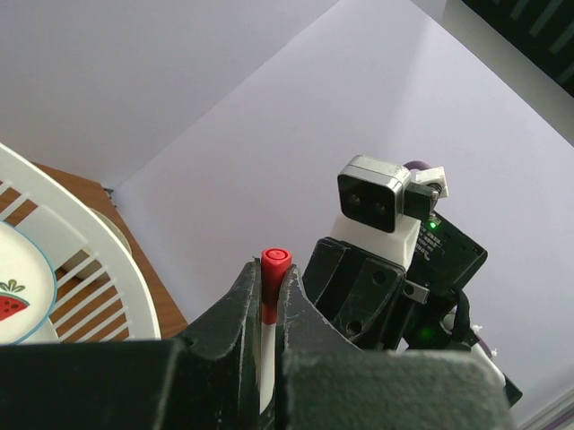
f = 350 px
camera depth of the surface at 482,291 = 0.745 meters.
direct distance the surface at 77,184–the surface at 136,203 = 0.176 meters.
range to the surface at 504,46 = 2.559 meters.
distance from camera to the surface at 184,215 = 0.926 meters.
